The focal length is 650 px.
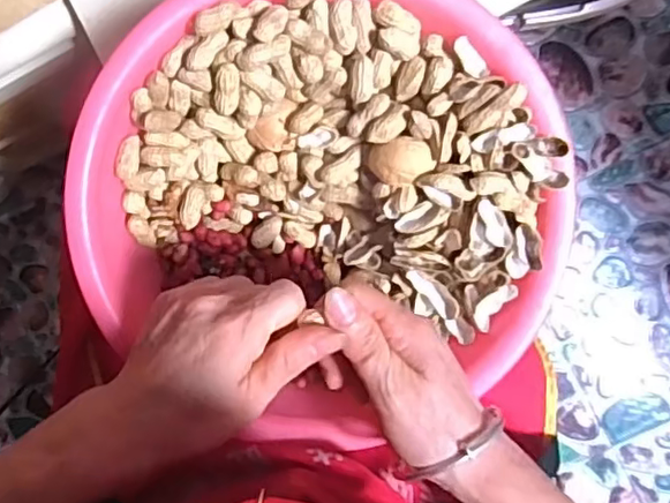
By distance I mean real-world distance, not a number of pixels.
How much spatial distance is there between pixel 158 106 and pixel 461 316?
21.0 centimetres

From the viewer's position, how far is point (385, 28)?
34.9 cm

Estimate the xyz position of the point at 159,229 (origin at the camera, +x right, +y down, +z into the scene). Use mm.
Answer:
(-109, -14, 388)

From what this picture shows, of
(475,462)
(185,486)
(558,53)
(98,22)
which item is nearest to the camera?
(475,462)

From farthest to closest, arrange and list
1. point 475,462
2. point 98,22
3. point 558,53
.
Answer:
point 558,53
point 98,22
point 475,462

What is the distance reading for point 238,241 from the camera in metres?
0.414

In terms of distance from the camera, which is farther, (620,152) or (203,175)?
(620,152)

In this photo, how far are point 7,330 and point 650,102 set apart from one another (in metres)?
0.860

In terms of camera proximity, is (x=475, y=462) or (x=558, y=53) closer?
(x=475, y=462)

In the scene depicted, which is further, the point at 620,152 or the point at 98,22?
the point at 620,152

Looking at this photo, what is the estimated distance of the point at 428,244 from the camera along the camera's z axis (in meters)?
0.385

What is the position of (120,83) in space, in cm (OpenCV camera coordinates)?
(-11.8, -9.2, 33.6)

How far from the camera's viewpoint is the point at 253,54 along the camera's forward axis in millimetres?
335

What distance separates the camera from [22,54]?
0.434 m

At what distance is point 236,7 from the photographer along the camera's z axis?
0.333 meters

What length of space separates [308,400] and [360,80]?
187 mm

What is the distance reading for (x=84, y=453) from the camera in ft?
0.961

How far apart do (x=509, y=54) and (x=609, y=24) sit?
56.7cm

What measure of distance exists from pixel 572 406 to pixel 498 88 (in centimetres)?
63.1

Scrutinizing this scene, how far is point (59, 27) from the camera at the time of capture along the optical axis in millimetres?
434

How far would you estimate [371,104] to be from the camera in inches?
14.65

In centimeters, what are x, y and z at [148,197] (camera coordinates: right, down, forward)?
(-11.4, -3.2, 38.0)

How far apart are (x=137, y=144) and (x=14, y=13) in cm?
17.2
